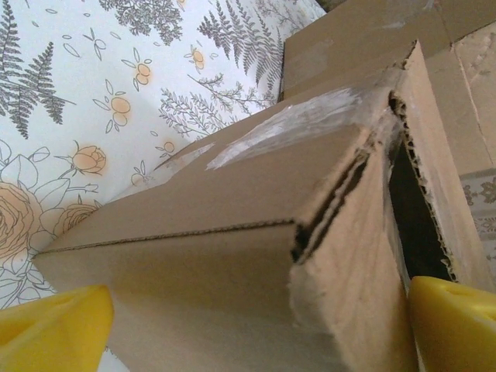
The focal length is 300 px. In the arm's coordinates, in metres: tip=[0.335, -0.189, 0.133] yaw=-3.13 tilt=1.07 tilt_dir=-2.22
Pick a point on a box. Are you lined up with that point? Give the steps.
Box: at (257, 263)
Where the gripper would land if lowered vertically: (256, 296)
Gap right in the picture: about -0.031 m
Gap up in the picture: about 0.007 m
Picture right, in the arm's axes = (cos(yaw), sin(yaw)) = (cos(-3.13), sin(-3.13)) = (-1.000, -0.012)
Picture up, in the arm's axes = (-sin(yaw), cos(yaw)) = (0.012, -1.000)
Move = gap right * picture right + gap up * picture up = -0.031 * (-1.000, -0.012) + 0.007 * (0.012, -1.000) = (0.031, -0.007) m
New position = tip + move = (0.335, -0.189) + (0.031, -0.007) = (0.366, -0.196) m
Distance to move = sqrt(0.031^2 + (-0.007)^2) = 0.032 m
Lined up (within 0.02 m)? 0.032 >= 0.02, so no
